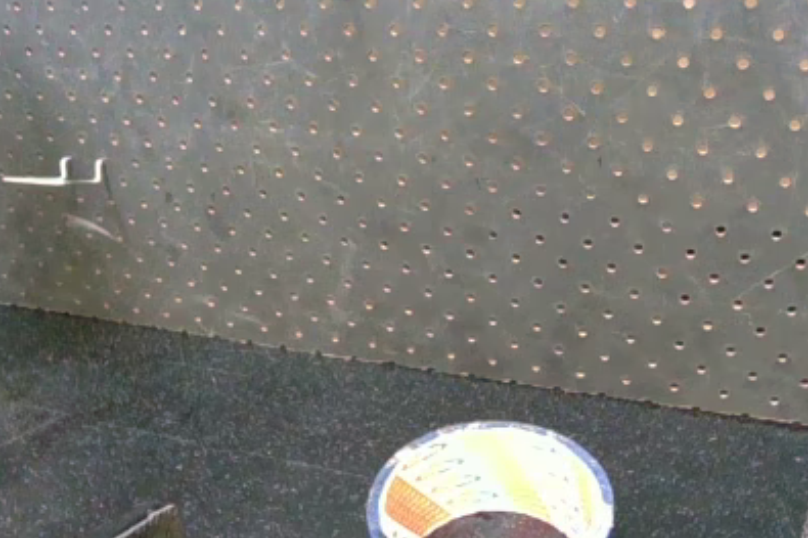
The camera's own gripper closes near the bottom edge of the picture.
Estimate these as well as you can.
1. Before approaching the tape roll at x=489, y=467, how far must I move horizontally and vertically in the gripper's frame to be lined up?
left by 0.5cm and down by 12.8cm
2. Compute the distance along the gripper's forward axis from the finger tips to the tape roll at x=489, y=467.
15.3cm
